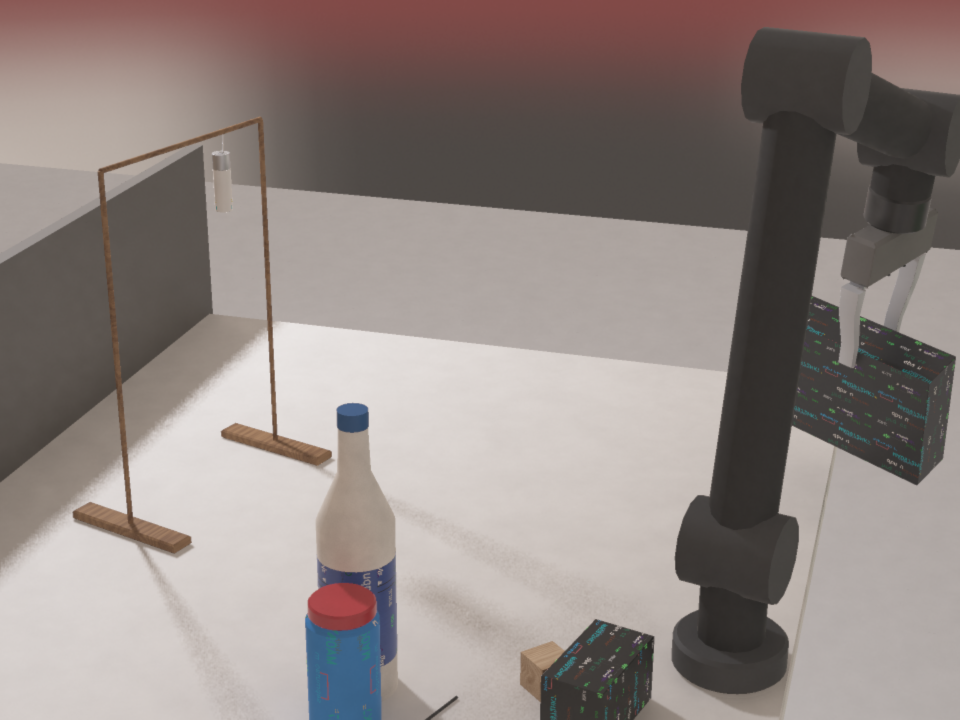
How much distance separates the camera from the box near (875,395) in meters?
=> 1.91
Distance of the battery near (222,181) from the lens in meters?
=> 1.92
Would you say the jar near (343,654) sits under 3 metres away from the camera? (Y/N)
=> Y
